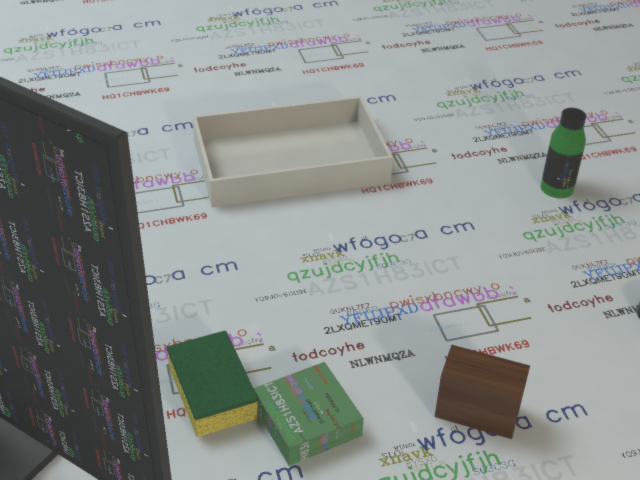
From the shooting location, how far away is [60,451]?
0.801 meters

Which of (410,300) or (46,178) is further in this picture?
(410,300)

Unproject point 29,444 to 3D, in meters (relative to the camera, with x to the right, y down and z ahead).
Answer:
(-0.276, 0.194, 0.929)

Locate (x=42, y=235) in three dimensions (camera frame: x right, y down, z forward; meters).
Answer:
(-0.176, -0.003, 0.620)

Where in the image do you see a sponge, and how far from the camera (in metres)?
[212,383], 0.961 metres

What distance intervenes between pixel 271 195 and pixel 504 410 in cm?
43.7

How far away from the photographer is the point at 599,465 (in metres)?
0.938

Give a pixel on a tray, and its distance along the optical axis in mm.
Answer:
(289,148), 1312 mm

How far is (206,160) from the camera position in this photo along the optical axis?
1223mm

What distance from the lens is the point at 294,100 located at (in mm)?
1406

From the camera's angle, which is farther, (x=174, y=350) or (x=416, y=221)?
(x=416, y=221)

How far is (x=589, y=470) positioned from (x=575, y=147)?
429mm

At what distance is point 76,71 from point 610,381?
2.909 ft

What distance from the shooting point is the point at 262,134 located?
1335 mm

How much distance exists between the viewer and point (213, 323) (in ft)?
3.504

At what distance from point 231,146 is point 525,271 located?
42.9 centimetres

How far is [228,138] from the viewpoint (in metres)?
1.326

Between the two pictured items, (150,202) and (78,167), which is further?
(150,202)

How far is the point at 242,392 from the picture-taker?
0.954 m
